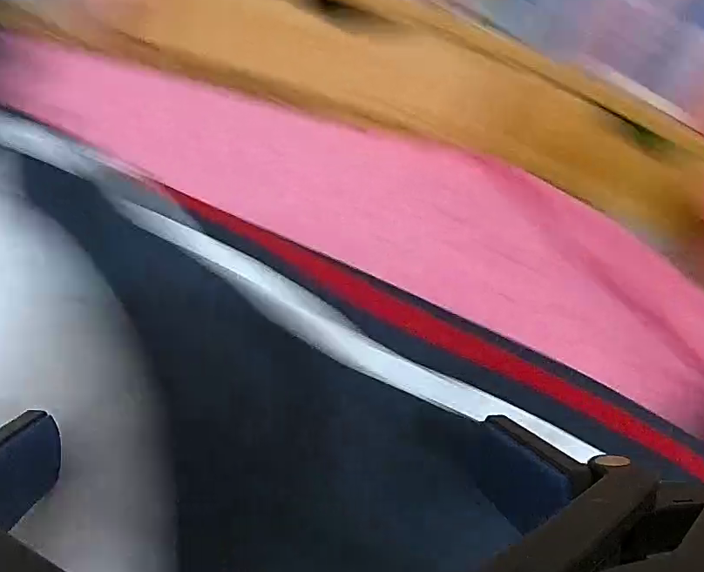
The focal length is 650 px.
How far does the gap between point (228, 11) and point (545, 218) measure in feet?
0.776

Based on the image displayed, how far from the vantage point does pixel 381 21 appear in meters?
0.388

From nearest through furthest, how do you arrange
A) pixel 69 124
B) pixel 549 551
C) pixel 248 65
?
pixel 549 551 → pixel 69 124 → pixel 248 65

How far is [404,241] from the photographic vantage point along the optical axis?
31.3 cm

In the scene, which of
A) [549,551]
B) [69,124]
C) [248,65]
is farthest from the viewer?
[248,65]

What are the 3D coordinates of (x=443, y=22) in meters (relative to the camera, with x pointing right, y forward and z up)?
(0.062, 0.396, 0.170)

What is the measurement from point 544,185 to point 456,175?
6.8cm

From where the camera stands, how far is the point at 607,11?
1.345 feet

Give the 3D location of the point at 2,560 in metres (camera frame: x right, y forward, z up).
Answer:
(-0.038, 0.060, -0.031)

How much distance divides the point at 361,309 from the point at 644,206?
31.2cm

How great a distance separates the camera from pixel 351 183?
0.344 metres

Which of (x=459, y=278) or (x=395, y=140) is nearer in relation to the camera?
(x=459, y=278)

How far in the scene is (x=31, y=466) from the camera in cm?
10.5

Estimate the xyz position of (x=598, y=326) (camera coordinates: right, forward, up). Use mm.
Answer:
(127, 318, -21)

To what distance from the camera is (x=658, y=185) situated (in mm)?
449

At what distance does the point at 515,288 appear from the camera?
318 millimetres

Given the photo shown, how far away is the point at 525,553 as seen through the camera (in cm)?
6.9

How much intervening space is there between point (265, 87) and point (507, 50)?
163 mm

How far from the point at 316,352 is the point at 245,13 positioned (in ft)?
0.832

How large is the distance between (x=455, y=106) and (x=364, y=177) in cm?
10.8

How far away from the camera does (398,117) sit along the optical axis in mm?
419

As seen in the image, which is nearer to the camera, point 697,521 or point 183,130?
point 697,521

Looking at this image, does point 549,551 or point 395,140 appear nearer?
point 549,551
